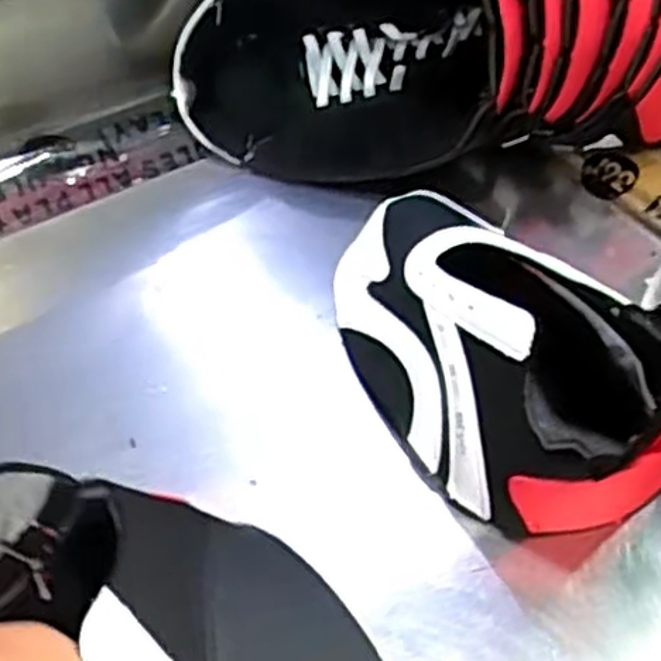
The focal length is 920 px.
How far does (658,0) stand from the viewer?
0.490m

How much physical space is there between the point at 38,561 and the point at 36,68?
33.3 cm

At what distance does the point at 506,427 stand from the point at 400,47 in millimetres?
287

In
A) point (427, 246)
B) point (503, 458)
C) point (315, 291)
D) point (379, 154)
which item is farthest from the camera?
point (379, 154)

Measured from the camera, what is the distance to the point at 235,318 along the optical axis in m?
0.484

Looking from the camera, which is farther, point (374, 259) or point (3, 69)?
point (3, 69)

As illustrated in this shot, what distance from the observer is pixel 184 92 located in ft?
1.850

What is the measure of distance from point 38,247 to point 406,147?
22.1 cm

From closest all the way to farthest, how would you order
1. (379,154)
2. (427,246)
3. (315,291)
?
(427,246) → (315,291) → (379,154)

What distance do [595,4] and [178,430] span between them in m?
0.307

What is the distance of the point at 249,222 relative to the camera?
0.529 m

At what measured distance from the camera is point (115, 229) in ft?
1.750

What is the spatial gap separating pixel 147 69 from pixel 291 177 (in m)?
0.124

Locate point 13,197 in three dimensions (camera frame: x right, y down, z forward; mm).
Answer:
(-185, -78, 536)

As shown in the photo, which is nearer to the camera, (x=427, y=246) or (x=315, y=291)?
(x=427, y=246)

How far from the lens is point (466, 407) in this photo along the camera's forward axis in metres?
0.388

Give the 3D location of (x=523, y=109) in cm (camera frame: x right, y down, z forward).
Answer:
(10.7, -12.3, 50.9)

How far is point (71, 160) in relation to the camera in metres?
0.551

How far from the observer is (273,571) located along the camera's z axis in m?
0.309

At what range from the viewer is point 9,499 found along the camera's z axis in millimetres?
301

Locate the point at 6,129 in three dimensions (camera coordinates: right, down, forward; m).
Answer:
(-0.196, -0.122, 0.554)

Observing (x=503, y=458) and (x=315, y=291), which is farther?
(x=315, y=291)

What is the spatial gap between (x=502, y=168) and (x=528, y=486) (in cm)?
26.0
